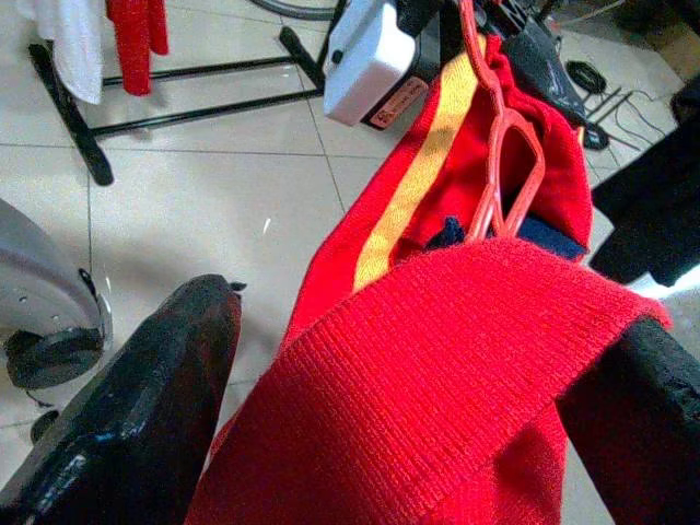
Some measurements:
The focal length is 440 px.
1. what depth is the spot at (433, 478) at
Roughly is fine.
6cm
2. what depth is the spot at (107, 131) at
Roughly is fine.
94cm
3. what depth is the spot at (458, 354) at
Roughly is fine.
7cm
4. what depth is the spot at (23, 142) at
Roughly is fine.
87cm
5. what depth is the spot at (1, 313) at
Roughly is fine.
35cm
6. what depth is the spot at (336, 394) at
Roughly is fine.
7cm
